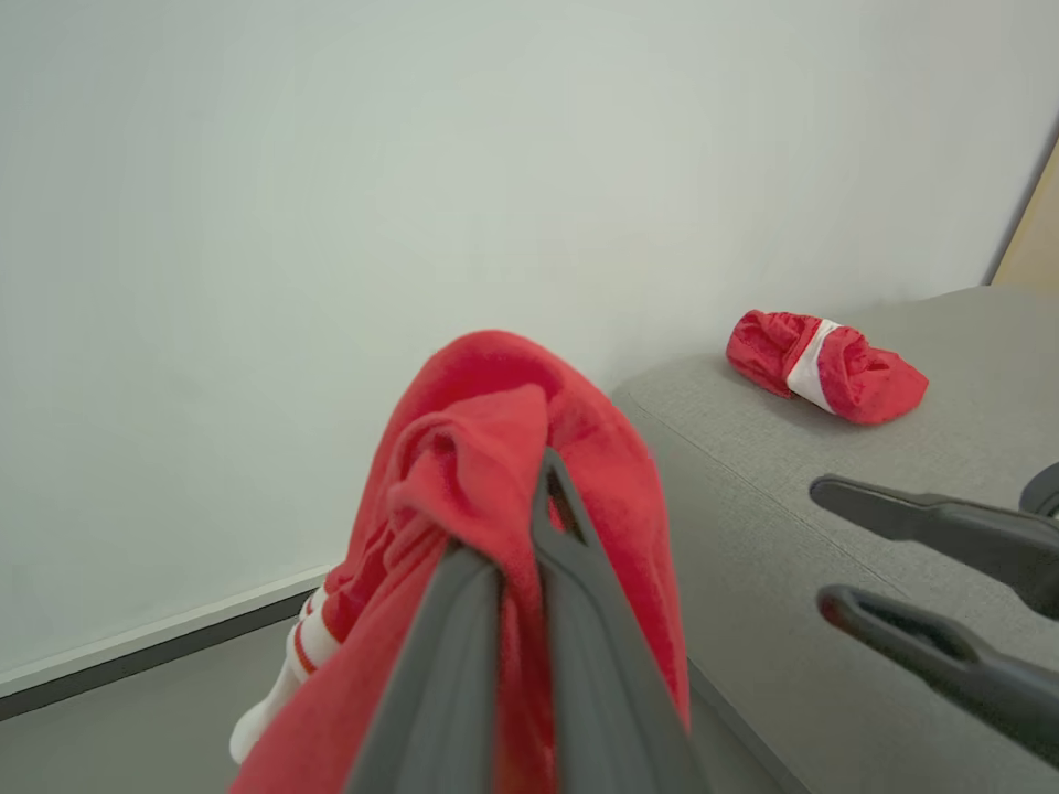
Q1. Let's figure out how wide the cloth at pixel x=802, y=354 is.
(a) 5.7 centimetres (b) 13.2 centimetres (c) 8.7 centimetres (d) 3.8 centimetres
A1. c

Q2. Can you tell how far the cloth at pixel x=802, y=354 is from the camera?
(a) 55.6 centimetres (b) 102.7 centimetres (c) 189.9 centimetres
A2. a

